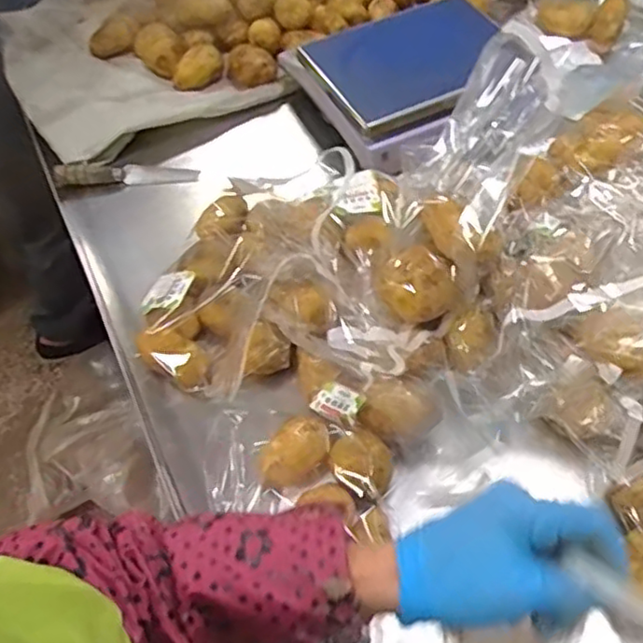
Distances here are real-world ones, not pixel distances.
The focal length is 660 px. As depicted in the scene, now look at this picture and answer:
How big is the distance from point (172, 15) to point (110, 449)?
86.6 centimetres

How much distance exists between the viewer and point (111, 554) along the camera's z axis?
39.3 centimetres

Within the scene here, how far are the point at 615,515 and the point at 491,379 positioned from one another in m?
0.176

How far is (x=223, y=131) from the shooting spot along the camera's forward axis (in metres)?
1.023

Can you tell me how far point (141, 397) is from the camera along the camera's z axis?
2.542 ft

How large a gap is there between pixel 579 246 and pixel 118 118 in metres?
0.686

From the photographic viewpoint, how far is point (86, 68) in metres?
1.050

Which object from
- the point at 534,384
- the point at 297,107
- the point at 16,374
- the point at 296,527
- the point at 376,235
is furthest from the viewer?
the point at 16,374

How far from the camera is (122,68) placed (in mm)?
1063

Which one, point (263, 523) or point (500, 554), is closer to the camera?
point (500, 554)

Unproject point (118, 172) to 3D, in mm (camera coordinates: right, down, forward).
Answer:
(-283, -207, 957)

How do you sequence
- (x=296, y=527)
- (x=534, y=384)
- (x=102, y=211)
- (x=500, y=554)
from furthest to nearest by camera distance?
(x=102, y=211)
(x=534, y=384)
(x=296, y=527)
(x=500, y=554)

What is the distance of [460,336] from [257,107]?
0.555 metres

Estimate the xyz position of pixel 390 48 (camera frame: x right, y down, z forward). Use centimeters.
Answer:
(10.7, -41.5, 102.1)

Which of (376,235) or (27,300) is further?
(27,300)

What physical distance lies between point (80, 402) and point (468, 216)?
4.154 feet

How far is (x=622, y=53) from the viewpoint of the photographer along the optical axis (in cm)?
106.1

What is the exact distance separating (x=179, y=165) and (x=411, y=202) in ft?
1.596

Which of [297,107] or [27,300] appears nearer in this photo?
[297,107]

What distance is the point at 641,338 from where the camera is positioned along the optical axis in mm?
579

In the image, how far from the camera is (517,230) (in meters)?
0.654

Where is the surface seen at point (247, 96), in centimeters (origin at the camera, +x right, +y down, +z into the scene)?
(-11.0, -34.0, 103.0)

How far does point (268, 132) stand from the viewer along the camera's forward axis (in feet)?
3.448
